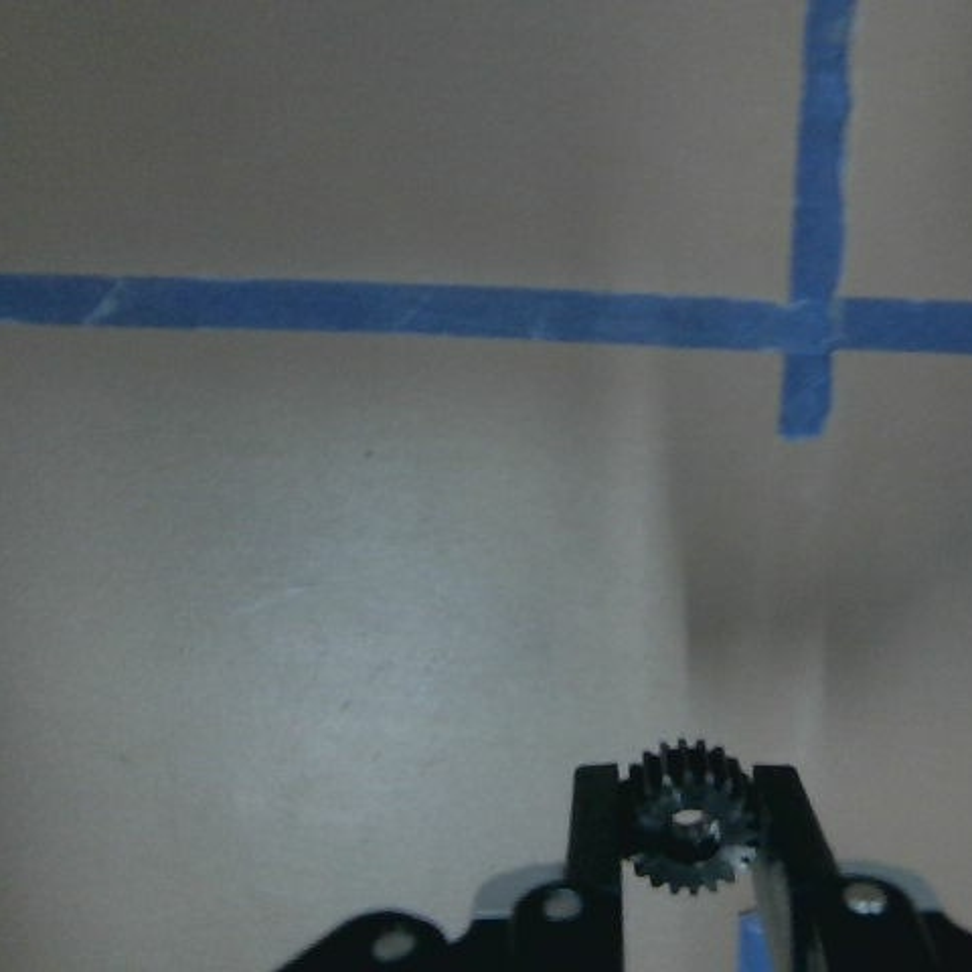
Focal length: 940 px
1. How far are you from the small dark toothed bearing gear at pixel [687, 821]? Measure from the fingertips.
approx. 11 millimeters
